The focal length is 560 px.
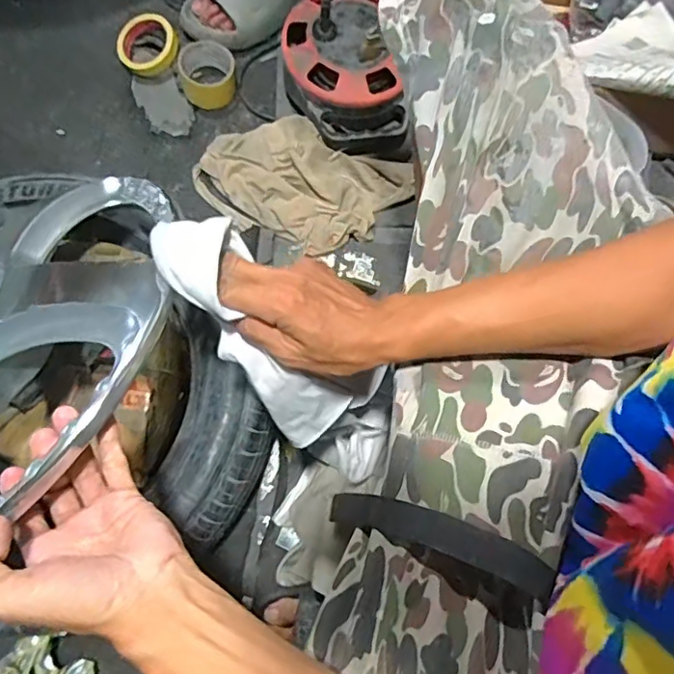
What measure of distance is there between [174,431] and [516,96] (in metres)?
0.462

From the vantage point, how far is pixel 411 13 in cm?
47.0

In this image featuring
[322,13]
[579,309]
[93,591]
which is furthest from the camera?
[322,13]

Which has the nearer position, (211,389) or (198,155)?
(211,389)

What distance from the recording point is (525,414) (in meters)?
0.408

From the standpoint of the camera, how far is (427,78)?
45.8cm

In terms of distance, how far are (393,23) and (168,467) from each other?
47.2cm

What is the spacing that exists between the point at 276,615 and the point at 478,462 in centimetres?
38.3

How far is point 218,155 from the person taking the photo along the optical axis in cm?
84.5

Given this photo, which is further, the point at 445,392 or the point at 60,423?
the point at 445,392

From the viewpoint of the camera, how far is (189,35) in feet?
3.046

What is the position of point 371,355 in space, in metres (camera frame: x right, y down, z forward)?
(0.026, 0.014, 0.426)

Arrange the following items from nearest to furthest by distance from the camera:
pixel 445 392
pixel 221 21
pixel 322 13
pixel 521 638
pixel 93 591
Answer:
pixel 93 591
pixel 521 638
pixel 445 392
pixel 322 13
pixel 221 21

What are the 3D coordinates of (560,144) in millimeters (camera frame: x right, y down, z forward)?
(168, -145, 428)

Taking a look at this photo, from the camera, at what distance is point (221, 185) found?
84.2 centimetres

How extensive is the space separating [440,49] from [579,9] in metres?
0.529

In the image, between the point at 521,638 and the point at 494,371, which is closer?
the point at 521,638

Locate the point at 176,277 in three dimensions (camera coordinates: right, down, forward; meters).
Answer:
(-0.114, -0.042, 0.405)

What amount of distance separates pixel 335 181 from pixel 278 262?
0.143 m

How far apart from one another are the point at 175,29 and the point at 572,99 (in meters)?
0.735

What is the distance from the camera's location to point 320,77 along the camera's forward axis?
82.5 cm

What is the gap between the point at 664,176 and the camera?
0.865 meters

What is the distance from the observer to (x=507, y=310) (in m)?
0.388
